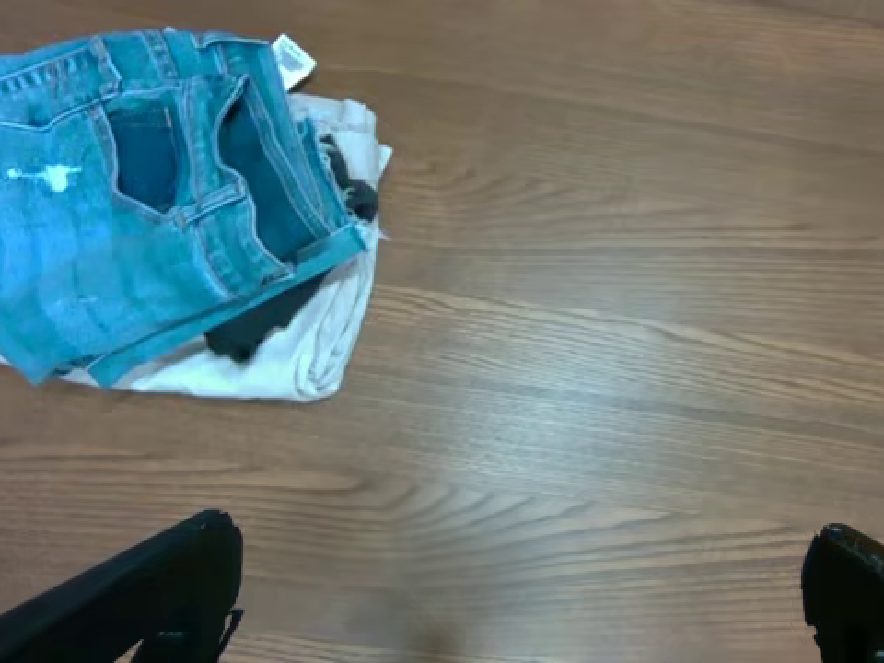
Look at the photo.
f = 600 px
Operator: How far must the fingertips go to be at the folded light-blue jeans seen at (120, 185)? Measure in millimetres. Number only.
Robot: 421
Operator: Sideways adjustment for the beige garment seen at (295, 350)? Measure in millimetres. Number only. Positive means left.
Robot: +174
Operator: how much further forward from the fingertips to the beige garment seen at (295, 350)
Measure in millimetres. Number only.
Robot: 323
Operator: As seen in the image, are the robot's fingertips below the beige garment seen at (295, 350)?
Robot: yes
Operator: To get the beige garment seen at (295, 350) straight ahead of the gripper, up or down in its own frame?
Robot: down
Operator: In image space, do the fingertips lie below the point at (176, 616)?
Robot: no
